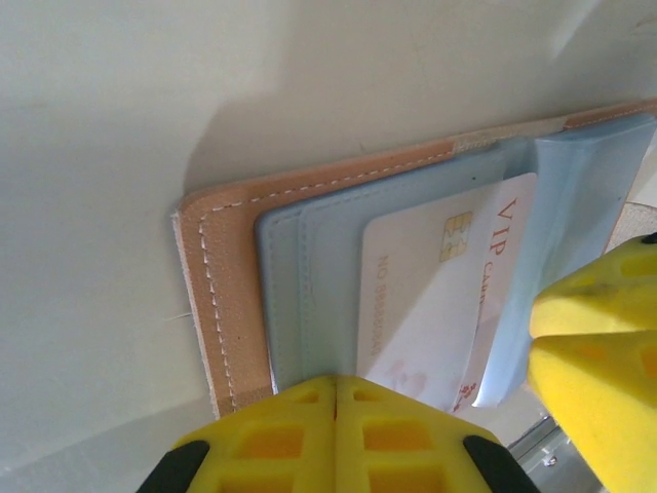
Query: Find which of the pale pink credit card near 431,288 and the spot at 107,463 lies farther from the camera. Tell me briefly.
Result: The pale pink credit card near 431,288 is deeper.
Query: Estimate the camera's range to the spot at 412,282. Answer in cm. Tell me briefly.
Result: The depth is 9.5 cm.
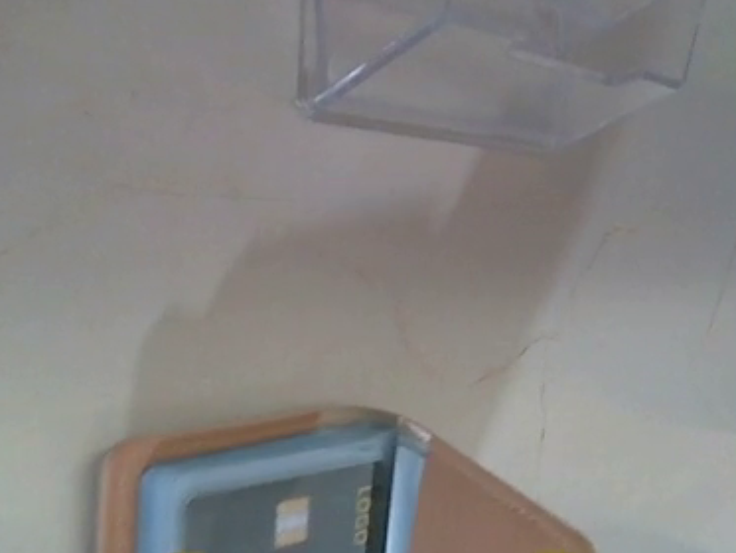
Query: Estimate the camera's range to the pale lining pocket near 168,492. Answer in cm. Tell me briefly.
Result: The depth is 15.5 cm.
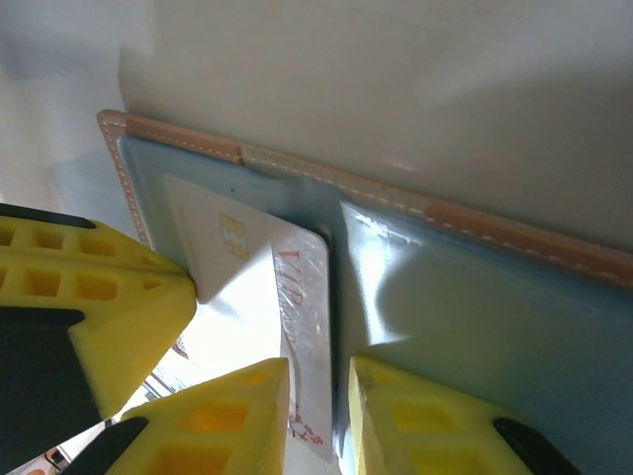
Query: Estimate the camera's range to the spot at 184,195. Answer in cm. Tell me briefly.
Result: The depth is 10.2 cm.
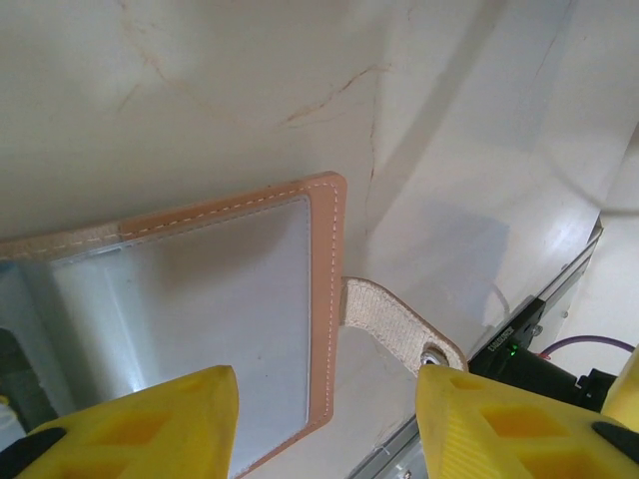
Query: Estimate the camera's range to the card holder near 200,290. Answer in cm. Tell me briefly.
Result: The depth is 9.5 cm.
